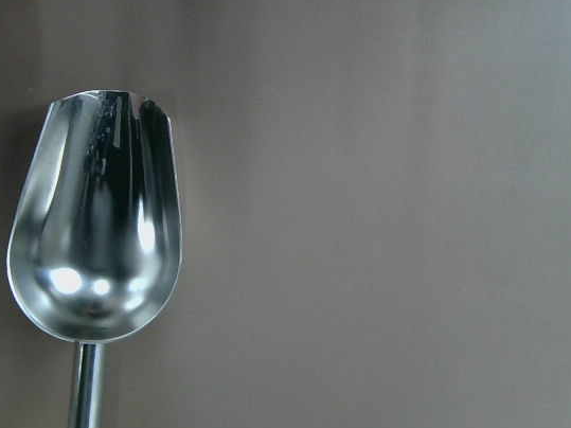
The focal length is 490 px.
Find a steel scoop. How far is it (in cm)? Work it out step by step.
Location: (94, 257)
Endpoints: (8, 245), (172, 286)
Apparent size = sqrt((172 - 8)**2 + (286 - 245)**2) = 169 px
Real size ~ 9.7 cm
Distance = focal length * real size / apparent size = 490 * 9.7 / 169 = 28.1 cm
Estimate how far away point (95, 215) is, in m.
0.289
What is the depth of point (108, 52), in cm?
30.6
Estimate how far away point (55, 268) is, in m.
0.285
